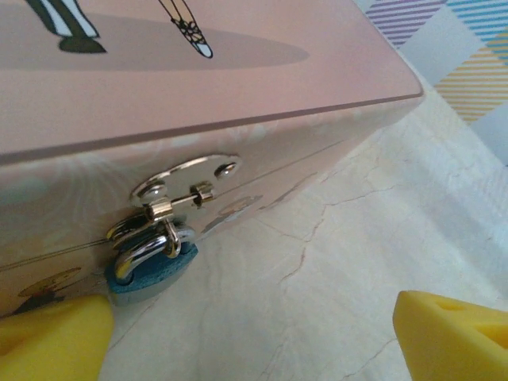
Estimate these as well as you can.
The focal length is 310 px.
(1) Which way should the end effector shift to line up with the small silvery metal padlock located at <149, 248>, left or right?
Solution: Left.
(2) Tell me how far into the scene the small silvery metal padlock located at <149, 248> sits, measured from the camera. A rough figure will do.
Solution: 76mm.
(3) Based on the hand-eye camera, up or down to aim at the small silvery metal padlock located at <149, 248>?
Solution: Up.
